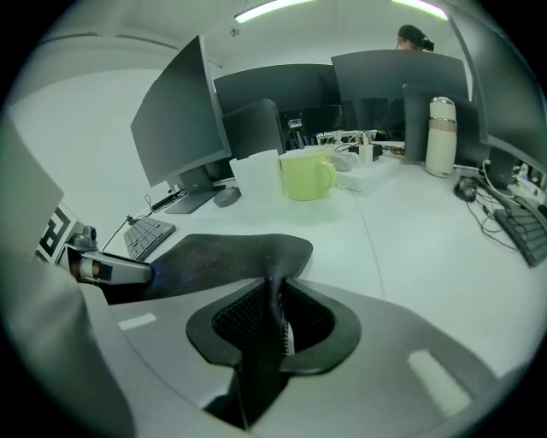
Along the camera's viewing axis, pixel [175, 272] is 14.7 cm out.
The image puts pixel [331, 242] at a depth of 15.0 cm.
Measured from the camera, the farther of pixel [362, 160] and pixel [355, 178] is pixel [362, 160].
